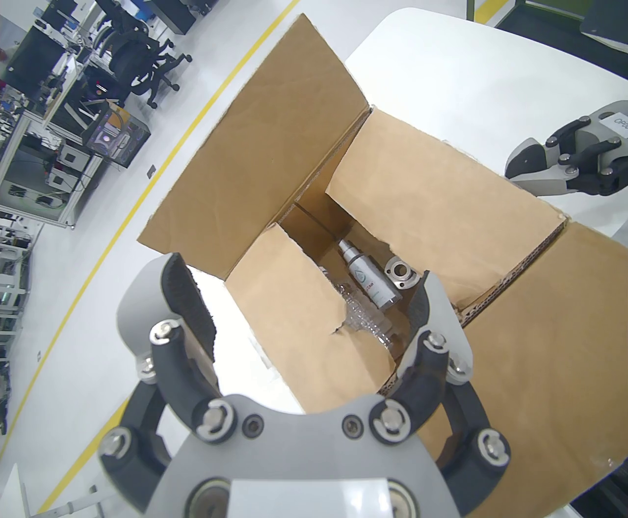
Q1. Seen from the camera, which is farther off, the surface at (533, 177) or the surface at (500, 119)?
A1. the surface at (500, 119)

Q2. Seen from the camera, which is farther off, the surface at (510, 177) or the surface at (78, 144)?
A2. the surface at (78, 144)

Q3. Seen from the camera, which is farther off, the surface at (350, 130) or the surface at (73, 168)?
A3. the surface at (73, 168)

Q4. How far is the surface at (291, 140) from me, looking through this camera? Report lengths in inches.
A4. roughly 10.9 inches

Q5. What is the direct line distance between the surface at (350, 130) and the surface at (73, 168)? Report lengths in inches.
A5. roughly 136.4 inches

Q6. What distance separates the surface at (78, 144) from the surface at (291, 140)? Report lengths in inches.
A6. roughly 131.8 inches

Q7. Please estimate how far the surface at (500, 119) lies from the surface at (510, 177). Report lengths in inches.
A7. roughly 9.1 inches

